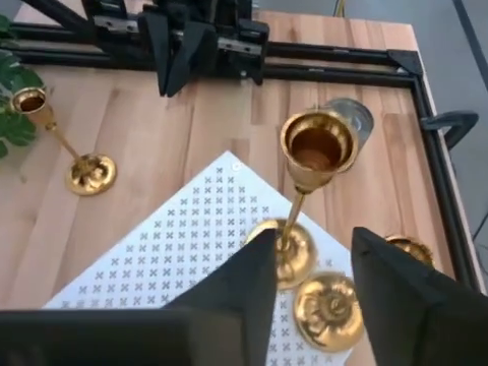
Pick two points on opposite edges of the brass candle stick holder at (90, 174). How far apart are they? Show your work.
True size ~ 16.2 cm
Edges: (13, 95), (105, 189)
Apparent size = sqrt((105 - 13)**2 + (189 - 95)**2) = 132 px
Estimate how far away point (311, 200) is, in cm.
49.2
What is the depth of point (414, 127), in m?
0.578
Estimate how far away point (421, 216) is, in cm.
50.1
